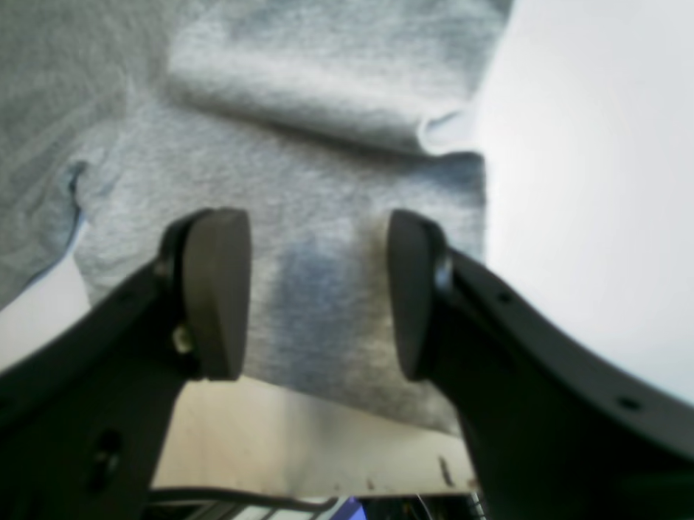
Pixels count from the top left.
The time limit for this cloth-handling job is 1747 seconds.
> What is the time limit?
1747 seconds
> whether the surface at [131, 89] is farther from the viewer than the surface at [669, 342]
Yes
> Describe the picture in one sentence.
Two dark gripper fingers are held open above a folded grey cloth lying on a white surface, with a dark cable and some clutter at the bottom edge.
> Depth-wise, the surface at [414, 71] or the surface at [164, 143]: which comes first?
The surface at [414, 71] is in front.
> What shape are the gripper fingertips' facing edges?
Slightly curved, with rounded corners
> Camera-to-spot at [315, 163] range?
144 mm.
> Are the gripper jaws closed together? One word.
No
